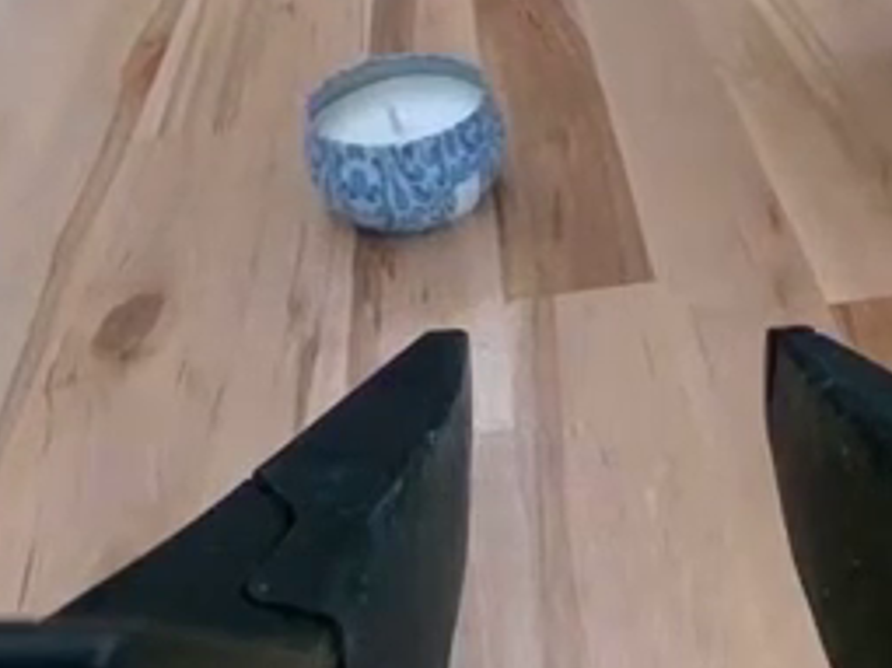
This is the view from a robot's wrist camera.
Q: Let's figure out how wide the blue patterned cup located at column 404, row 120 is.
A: 0.060 m
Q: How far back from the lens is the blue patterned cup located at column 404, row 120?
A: 0.360 m
